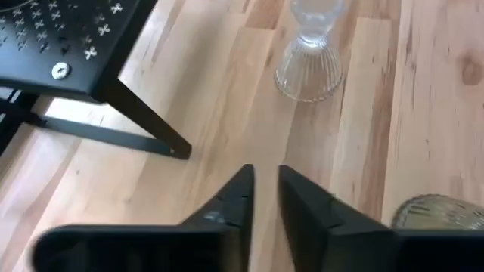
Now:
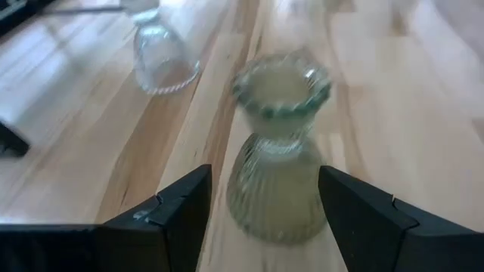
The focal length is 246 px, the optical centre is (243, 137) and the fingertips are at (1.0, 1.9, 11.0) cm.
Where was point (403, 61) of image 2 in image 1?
out of view
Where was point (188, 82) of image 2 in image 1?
[332, 92]
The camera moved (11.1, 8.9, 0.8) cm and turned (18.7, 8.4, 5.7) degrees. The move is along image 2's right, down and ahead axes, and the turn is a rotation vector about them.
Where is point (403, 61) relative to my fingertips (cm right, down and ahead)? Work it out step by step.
Match in image 1: out of view, so can't triangulate
Depth ~ 24.3 cm
Right of the camera ~ 16.0 cm
Down from the camera ~ -7.7 cm
Offset = (right, down, depth) - fingertips = (16.0, -7.7, 24.3) - (1.0, 1.9, 11.0) = (15.0, -9.6, 13.3) cm
Between the fingers? no
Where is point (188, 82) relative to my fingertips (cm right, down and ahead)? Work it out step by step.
Match in image 1: (332, 92)
Lens distortion: small
Without the rotation = (332, 92) rotated by (-18.7, -8.4, -5.7) degrees = (291, 167)
Disparity in x = 291 - 188 = 103 px
Pixels from centre = 291 - 243 = 48 px
Depth = (focal length * move right - pixels from centre * move ahead) / disparity = (246 * 11.1 - 48 * 0.8) / 103 = (2730.6 - 38.4) / 103 = 2692.2 / 103 = 26.1 cm
Right of the camera = (x - centre x) * depth / focal length = (188 - 243) * 26.1 / 246 = -5.8 cm
Down from the camera = (y - centre y) * depth / focal length = (82 - 137) * 26.1 / 246 = -5.8 cm
Offset = (right, down, depth) - fingertips = (-5.8, -5.8, 26.1) - (1.0, 1.9, 11.0) = (-6.8, -7.7, 15.1) cm
Between the fingers? no
